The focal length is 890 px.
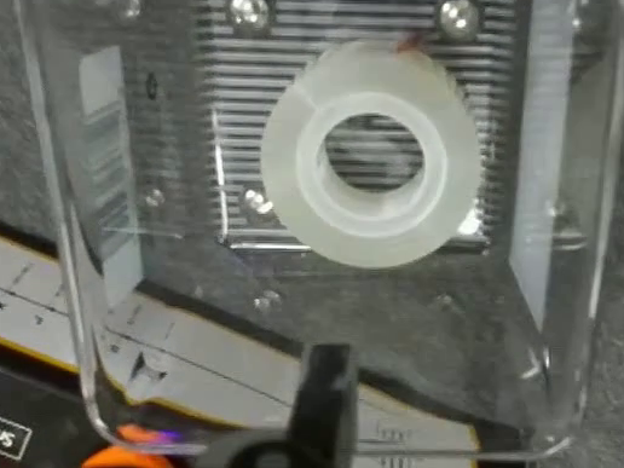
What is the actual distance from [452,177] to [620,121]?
0.048m

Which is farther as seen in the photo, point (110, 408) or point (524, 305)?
point (524, 305)

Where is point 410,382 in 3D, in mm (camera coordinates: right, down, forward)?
(30, 45, 265)

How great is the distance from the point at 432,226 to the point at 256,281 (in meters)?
0.058

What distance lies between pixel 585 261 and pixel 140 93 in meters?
0.127

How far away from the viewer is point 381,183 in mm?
240

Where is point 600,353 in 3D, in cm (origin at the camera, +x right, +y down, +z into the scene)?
(8.6, 3.6, 25.4)

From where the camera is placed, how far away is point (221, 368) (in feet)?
0.823

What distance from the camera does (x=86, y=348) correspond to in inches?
9.09

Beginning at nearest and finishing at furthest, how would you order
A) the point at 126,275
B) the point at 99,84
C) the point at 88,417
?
the point at 88,417
the point at 99,84
the point at 126,275

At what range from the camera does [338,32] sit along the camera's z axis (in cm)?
22.5

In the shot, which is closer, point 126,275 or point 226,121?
point 226,121

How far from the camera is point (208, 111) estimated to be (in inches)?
9.38

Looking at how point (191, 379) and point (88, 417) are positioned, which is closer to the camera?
point (88, 417)

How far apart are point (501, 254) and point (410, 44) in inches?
2.50

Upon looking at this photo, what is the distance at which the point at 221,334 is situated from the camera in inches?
10.34

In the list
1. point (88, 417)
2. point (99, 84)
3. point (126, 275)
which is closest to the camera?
point (88, 417)

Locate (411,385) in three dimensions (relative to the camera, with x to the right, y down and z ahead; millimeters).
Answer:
(30, 46, 266)

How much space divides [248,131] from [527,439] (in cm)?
12.7

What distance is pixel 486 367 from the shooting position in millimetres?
260

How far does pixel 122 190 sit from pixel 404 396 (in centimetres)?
10.1

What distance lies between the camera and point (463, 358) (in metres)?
0.260

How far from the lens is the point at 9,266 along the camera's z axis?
24.8 centimetres
